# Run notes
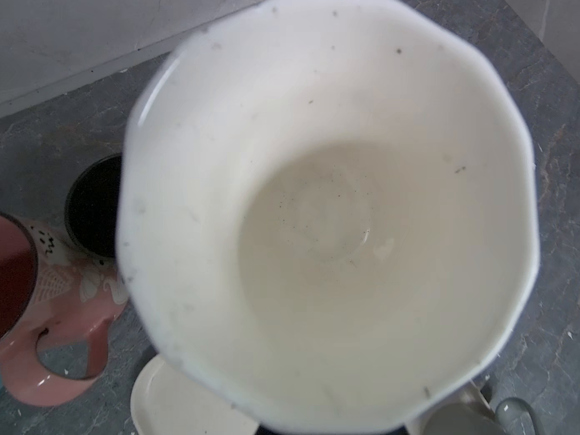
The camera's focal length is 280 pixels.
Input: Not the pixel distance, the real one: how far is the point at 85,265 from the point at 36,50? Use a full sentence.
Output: The vector from the point at 85,265 to the point at 36,50 has a length of 25.9 cm.
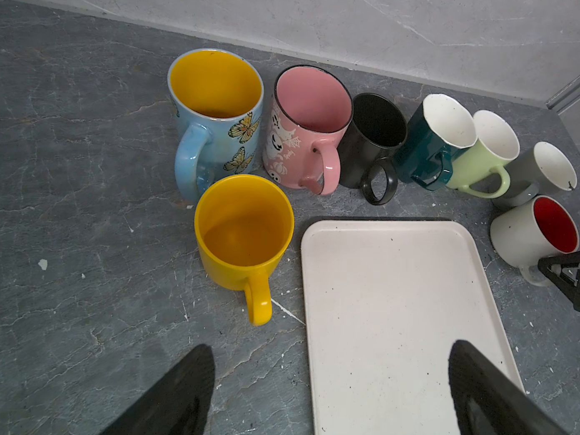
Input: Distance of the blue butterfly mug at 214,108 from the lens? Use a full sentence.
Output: The blue butterfly mug at 214,108 has a depth from the camera of 33.4 cm.
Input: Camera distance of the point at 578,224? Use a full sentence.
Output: In this image, the depth of the point at 578,224 is roughly 46.9 cm.
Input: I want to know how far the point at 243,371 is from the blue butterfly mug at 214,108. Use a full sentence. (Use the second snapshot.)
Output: Taking depth into account, the point at 243,371 and the blue butterfly mug at 214,108 are 26.4 cm apart.
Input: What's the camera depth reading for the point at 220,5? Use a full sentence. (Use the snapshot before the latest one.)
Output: The depth of the point at 220,5 is 39.2 cm.
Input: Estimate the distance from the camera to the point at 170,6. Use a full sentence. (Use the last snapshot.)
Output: The point at 170,6 appears at a camera distance of 44.1 cm.
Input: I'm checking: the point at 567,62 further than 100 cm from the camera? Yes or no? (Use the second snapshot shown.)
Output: no
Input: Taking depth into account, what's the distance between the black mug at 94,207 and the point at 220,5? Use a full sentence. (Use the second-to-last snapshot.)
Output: The straight-line distance between the black mug at 94,207 and the point at 220,5 is 30.8 cm.
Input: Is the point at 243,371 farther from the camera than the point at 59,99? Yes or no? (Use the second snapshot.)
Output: no
